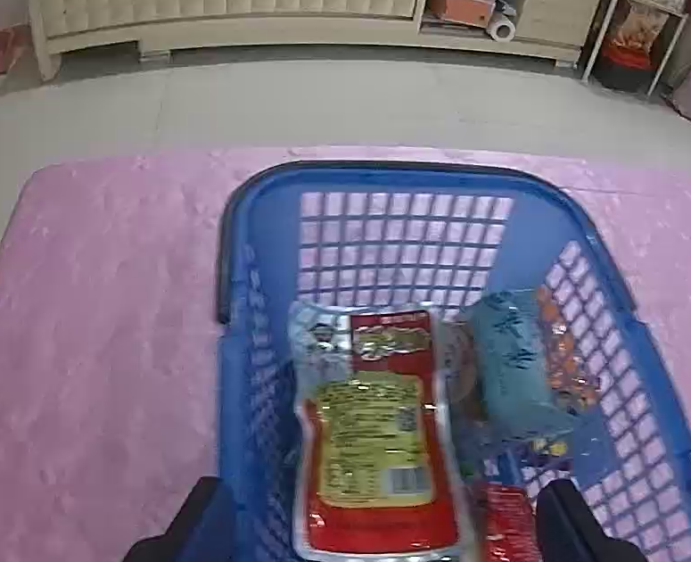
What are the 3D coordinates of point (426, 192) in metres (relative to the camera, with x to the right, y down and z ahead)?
(0.040, -0.045, 0.272)

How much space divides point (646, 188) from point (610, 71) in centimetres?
139.6

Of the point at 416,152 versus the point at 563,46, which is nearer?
the point at 416,152

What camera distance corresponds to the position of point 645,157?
141.6 cm

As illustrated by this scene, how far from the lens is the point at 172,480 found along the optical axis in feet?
0.913

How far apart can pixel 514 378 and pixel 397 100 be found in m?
1.265

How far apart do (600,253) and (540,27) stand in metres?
1.621

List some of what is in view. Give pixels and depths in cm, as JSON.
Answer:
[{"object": "large red-and-yellow packet", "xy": [374, 446], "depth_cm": 25.8}, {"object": "blue plastic basket", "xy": [374, 180], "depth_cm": 26.5}, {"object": "light blue packet", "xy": [515, 367], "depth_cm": 26.0}]

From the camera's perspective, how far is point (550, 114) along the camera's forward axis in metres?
1.470

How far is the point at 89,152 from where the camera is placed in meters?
1.177

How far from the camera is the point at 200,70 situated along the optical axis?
143.1 cm

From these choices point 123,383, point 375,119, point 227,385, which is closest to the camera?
point 227,385

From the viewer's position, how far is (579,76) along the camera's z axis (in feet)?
5.530

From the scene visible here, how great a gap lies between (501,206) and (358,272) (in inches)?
3.38

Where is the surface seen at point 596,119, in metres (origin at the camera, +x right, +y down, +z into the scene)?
(0.753, -0.513, 1.502)

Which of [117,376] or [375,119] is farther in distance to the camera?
[375,119]

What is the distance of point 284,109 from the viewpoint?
1.325 metres

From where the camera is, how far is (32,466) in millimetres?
271
